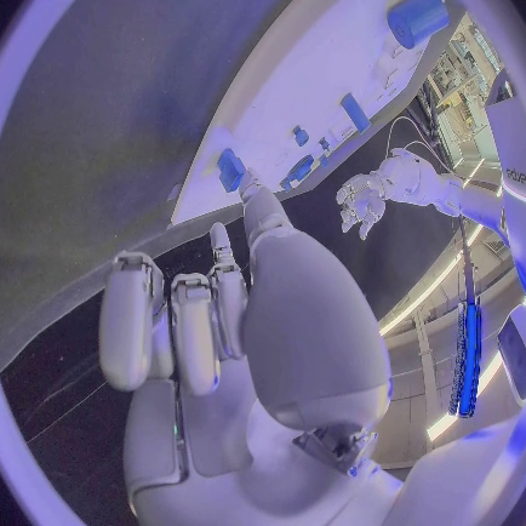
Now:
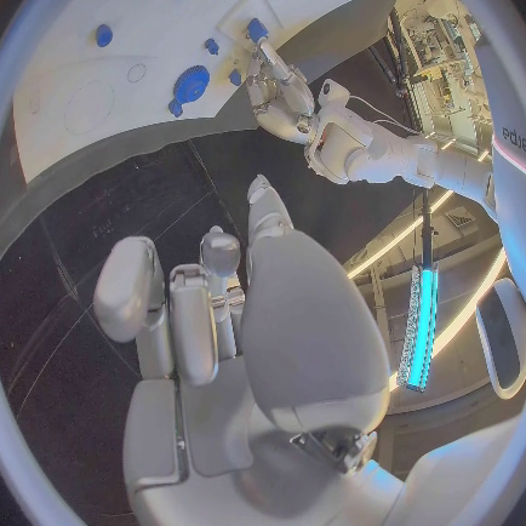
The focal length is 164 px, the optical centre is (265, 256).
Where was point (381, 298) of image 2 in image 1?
[426, 343]
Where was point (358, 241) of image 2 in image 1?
[403, 288]
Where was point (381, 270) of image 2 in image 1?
[424, 314]
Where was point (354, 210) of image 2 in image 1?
[398, 257]
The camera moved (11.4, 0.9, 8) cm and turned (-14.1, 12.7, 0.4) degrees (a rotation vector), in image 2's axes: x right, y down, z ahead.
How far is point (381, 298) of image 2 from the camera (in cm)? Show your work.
Same point in image 1: (426, 343)
Lens distortion: too large to triangulate
Depth ≈ 218.8 cm
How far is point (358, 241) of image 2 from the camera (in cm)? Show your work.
Same point in image 1: (403, 288)
Lens distortion: too large to triangulate
Depth ≈ 131.3 cm
